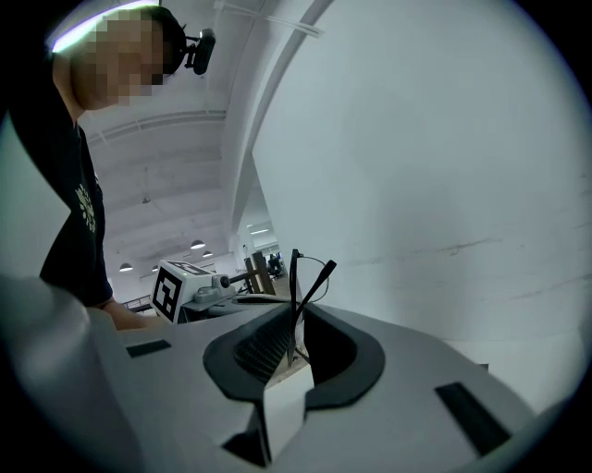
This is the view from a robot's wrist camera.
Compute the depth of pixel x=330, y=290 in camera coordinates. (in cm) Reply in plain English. Measured from the camera, pixel x=330, y=290 is 67.2 cm away.
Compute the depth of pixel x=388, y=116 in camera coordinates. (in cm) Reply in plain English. Measured from the camera, pixel x=388, y=116 is 27.2 cm away.
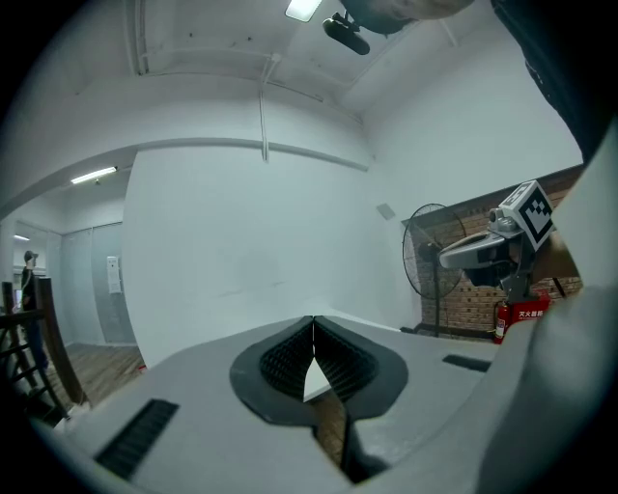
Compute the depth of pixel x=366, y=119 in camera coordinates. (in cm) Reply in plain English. Measured from the camera, pixel x=366, y=119 is 171.7 cm away.
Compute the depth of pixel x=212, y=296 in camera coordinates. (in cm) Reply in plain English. Measured from the camera, pixel x=212, y=296 is 75.3 cm away.
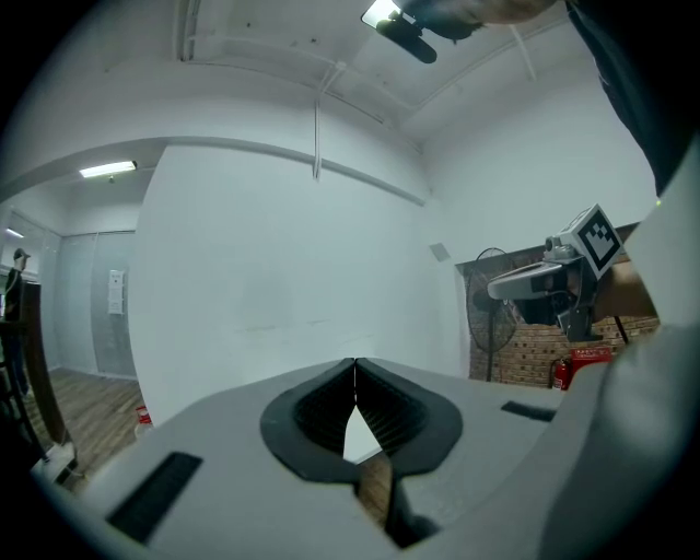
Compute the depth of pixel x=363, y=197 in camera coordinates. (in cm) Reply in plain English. Measured from the camera, pixel x=363, y=197 is 125.9 cm away.
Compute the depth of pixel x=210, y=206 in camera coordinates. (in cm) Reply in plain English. Measured from the camera, pixel x=210, y=206 is 67.9 cm away.
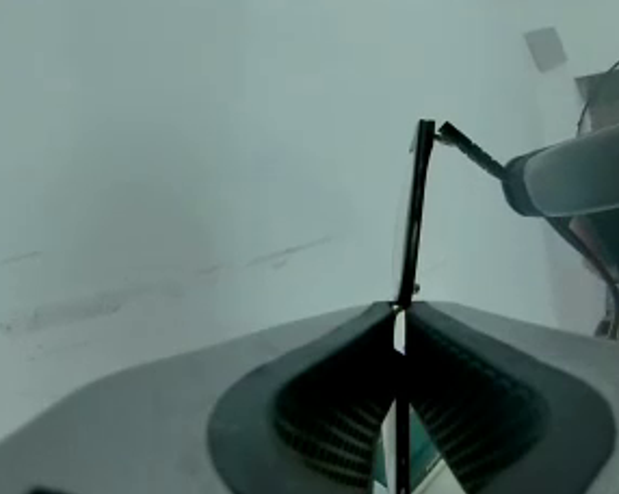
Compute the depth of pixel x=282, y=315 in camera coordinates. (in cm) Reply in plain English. Measured from the camera, pixel x=282, y=315 is 52.5 cm away.
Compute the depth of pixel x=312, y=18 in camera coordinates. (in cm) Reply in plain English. Measured from the camera, pixel x=312, y=18 is 46.9 cm away.
